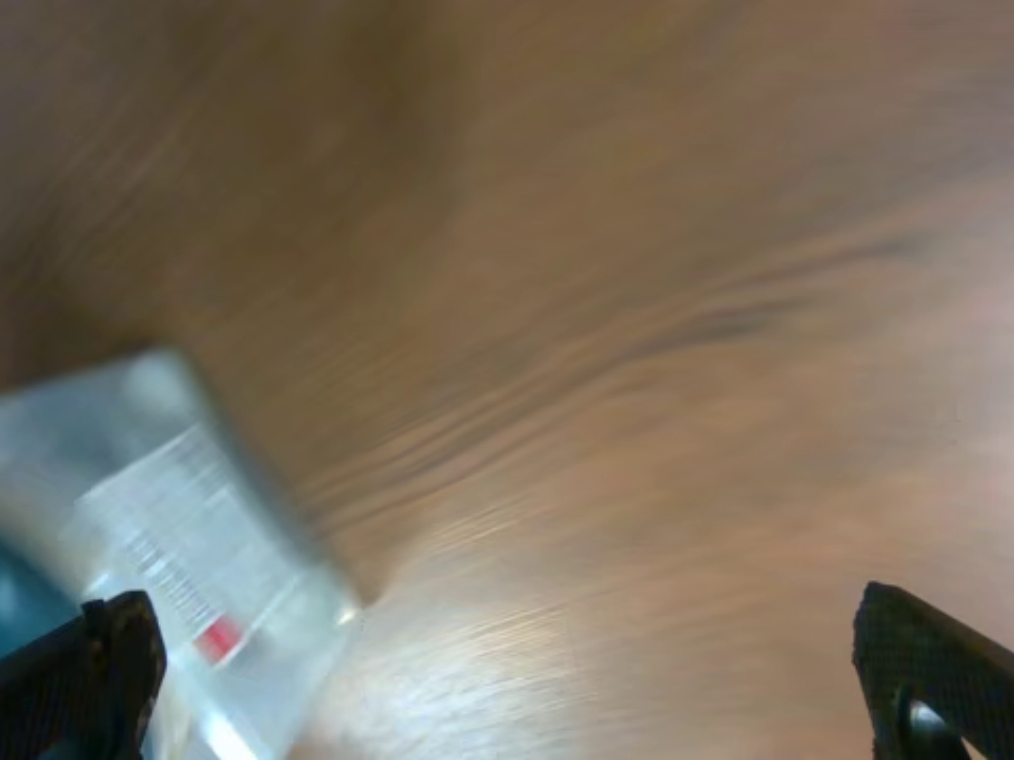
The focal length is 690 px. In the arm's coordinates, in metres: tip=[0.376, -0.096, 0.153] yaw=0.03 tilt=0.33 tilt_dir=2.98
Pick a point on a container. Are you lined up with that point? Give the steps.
Container: pixel (89, 467)
Where the gripper would land: (643, 316)
Offset right in the image ≈ -0.190 m
Offset up in the image ≈ -0.056 m
Image right, in the arm's axes = (cos(yaw), sin(yaw)) = (cos(0.03), sin(0.03)) = (1.000, 0.030)
Image up, in the arm's axes = (-sin(yaw), cos(yaw)) = (-0.030, 1.000)
Move = offset right × image right + offset up × image up = -0.190 × (1.000, 0.030) + (-0.056) × (-0.030, 1.000) = (-0.188, -0.062) m
New position = tip + move = (0.376, -0.096) + (-0.188, -0.062) = (0.188, -0.158) m
Distance to move = √((-0.188)² + (-0.062)²) = 0.198 m
Lined up (within 0.02 m)? 0.198 ≥ 0.02, so no
